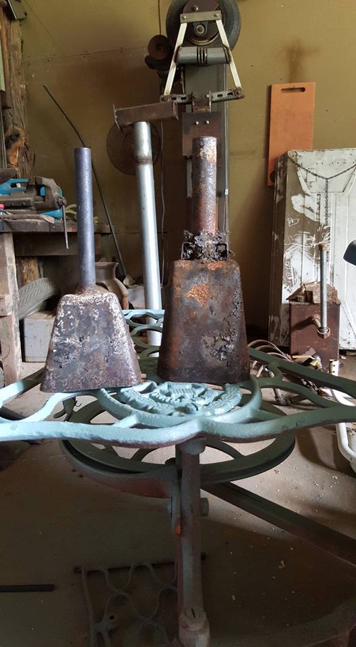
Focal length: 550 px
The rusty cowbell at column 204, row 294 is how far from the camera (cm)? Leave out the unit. 69.6
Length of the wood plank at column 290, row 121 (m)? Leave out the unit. 0.317
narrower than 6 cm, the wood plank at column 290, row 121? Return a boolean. false
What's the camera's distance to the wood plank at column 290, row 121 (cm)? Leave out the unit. 168.3
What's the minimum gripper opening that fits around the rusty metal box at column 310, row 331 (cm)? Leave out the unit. 14.8
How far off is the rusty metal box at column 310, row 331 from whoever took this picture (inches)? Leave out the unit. 57.4
